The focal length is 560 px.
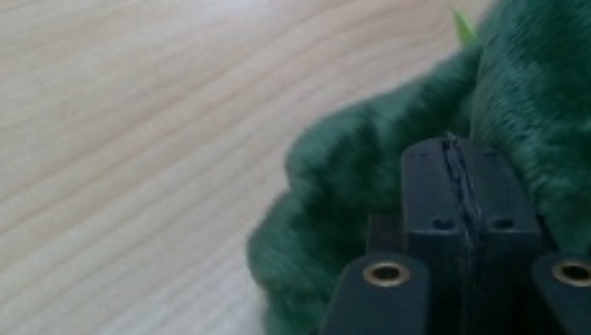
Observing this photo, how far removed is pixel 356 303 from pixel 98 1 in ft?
0.698

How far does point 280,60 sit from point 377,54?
0.133 feet

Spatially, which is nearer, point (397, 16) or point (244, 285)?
point (244, 285)

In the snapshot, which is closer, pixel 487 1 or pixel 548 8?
pixel 548 8

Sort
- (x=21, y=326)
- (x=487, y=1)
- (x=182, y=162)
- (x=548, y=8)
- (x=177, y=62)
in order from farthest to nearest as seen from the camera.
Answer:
(x=487, y=1) > (x=177, y=62) > (x=182, y=162) > (x=21, y=326) > (x=548, y=8)

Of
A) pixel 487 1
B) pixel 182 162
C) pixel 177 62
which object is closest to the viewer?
pixel 182 162

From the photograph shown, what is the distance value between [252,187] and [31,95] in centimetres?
8.7

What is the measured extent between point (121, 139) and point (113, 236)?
0.037 m

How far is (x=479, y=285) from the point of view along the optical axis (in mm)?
76

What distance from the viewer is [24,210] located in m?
0.194

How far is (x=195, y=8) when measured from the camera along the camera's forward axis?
0.792ft

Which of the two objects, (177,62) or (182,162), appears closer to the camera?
(182,162)

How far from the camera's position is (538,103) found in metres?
0.090

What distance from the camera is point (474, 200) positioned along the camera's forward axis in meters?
0.081

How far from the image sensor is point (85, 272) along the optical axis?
0.602 feet

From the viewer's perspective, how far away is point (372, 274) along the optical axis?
7.2cm

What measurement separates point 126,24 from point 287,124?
8.0cm

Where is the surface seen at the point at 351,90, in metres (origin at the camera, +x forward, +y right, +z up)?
(0.221, 0.023, 0.031)

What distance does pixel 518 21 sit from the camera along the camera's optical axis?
0.097 m

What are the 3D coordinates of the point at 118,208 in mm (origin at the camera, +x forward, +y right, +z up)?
(194, -56, -13)

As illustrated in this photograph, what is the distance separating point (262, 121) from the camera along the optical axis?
8.39 inches

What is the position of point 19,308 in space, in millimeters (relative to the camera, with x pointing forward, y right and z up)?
(178, -79, -41)

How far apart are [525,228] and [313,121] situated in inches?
5.71
